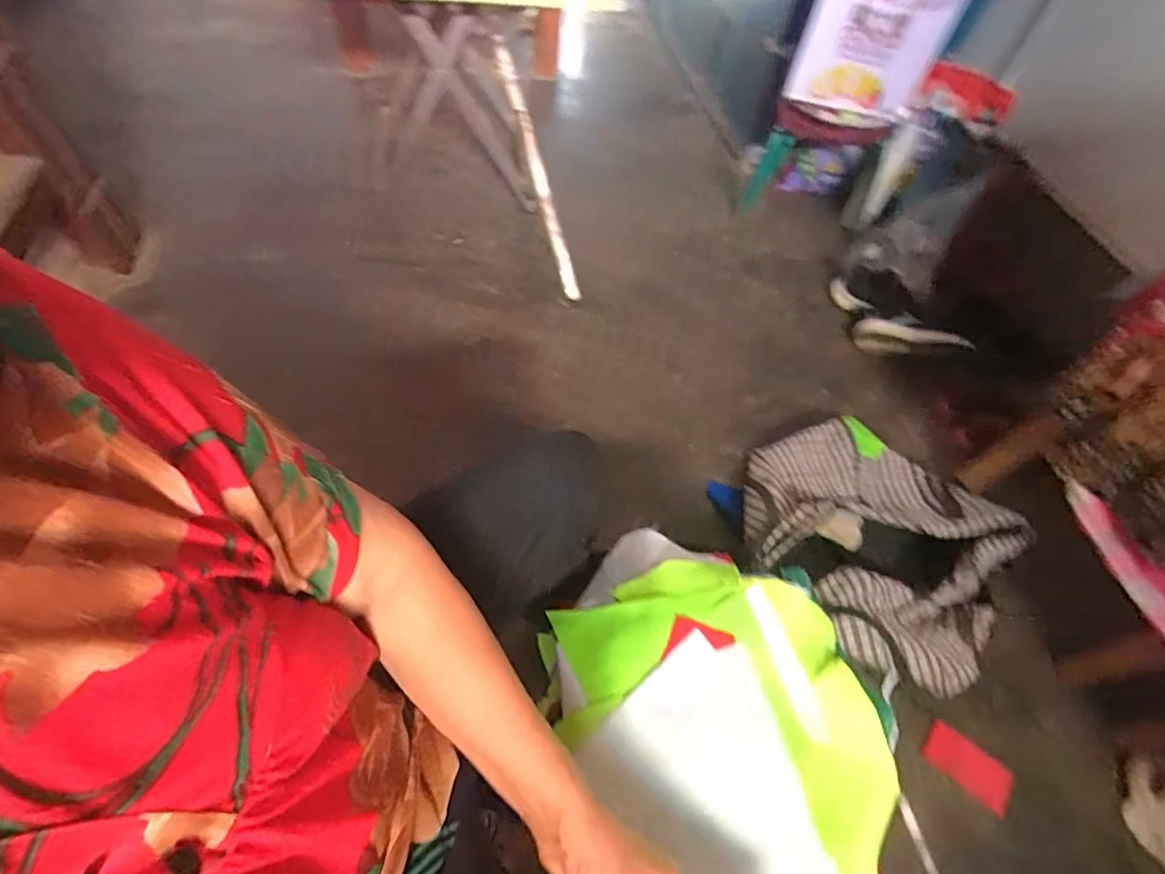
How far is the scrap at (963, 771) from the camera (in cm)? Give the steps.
Edge pixels: (927, 735), (1010, 797)
Physical span ≈ 16.8 cm
Span in pixels = √((1010 - 927)² + (797 - 735)²) = 104 px
Focal length ≈ 550 px
Depth = focal length · physical span / span in pixels = 550 · 16.8 / 104 = 88.8 cm
